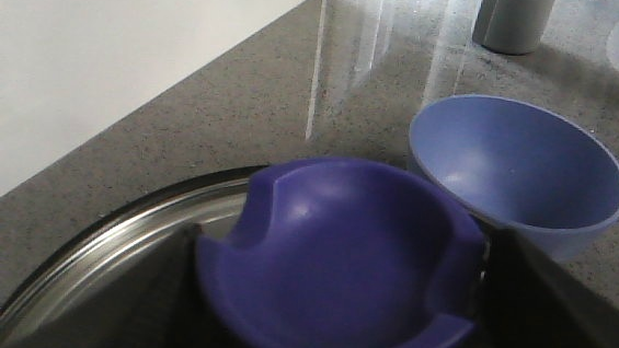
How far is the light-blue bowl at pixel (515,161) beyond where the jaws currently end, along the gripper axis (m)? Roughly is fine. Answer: 0.30 metres
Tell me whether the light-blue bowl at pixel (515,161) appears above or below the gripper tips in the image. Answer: above
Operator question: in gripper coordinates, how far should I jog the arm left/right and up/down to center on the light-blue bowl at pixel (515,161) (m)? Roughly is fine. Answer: right by 0.14 metres; down by 0.12 metres
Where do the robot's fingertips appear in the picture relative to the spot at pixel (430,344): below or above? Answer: above
